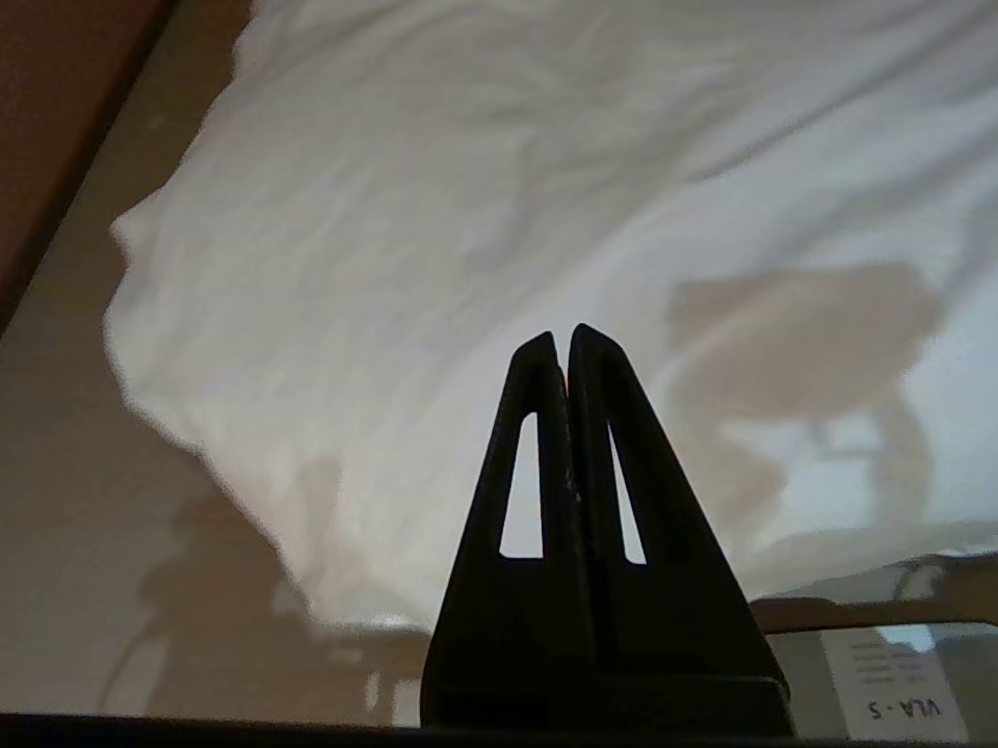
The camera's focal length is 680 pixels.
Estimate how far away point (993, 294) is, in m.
0.363
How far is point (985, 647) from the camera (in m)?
0.619
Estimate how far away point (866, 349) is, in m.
0.364
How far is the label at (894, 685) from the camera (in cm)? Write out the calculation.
Physical size ≈ 10.0 cm
Edge pixels: (839, 701), (944, 672)
Size in the image = √((944 − 839)² + (701 − 672)²) = 109 px
Distance from the camera = focal length × physical size ÷ size in the image = 680 × 10.0 ÷ 109 = 62.4 cm
